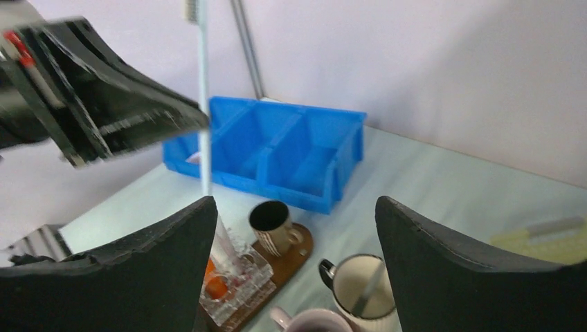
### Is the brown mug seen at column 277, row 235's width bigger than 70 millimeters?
No

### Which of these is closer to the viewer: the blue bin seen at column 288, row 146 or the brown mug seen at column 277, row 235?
The closer one is the brown mug.

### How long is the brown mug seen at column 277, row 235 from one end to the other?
Best guess, 90 millimeters.

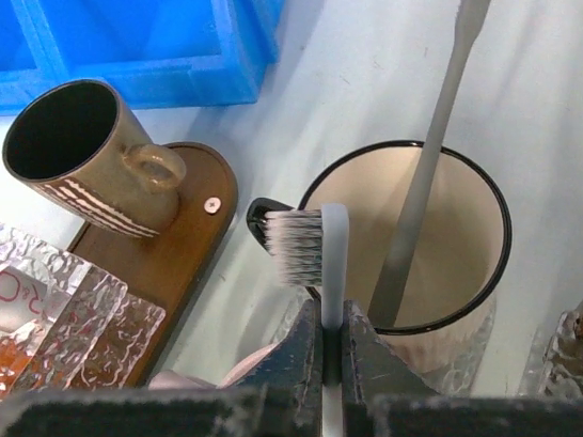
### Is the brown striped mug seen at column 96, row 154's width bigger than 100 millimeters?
No

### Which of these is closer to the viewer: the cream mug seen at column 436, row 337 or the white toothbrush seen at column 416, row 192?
The closer one is the cream mug.

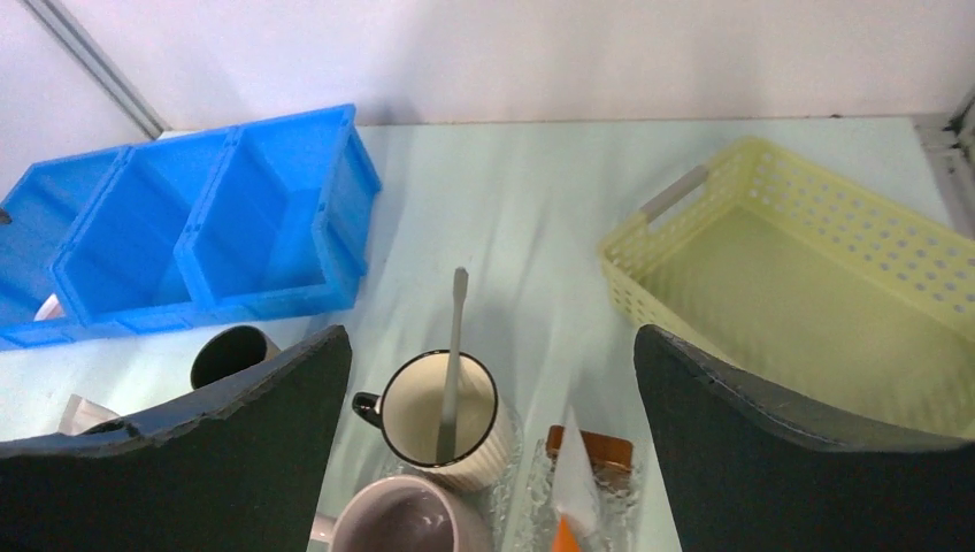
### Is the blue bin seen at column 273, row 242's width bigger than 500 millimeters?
No

